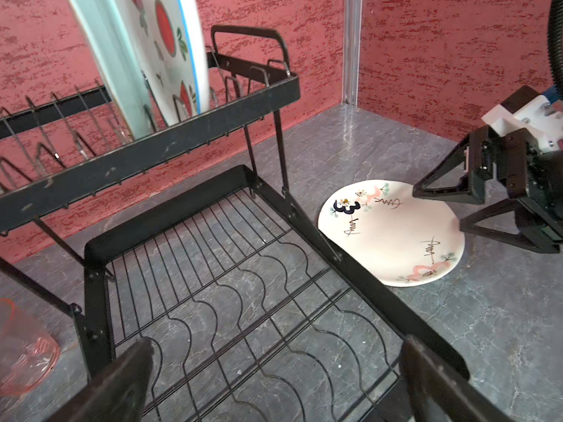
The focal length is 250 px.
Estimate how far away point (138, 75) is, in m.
0.171
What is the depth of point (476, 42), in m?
0.483
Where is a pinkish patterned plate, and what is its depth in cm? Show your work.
Location: (400, 234)
Edges: (345, 186), (448, 272)
Span in the image = √((448 − 345)² + (272 − 186)²) = 134 px
True span ≈ 19.6 cm
Distance from the camera = focal length × true span ÷ span in the image = 250 × 19.6 ÷ 134 = 36.6 cm
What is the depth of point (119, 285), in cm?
38.8
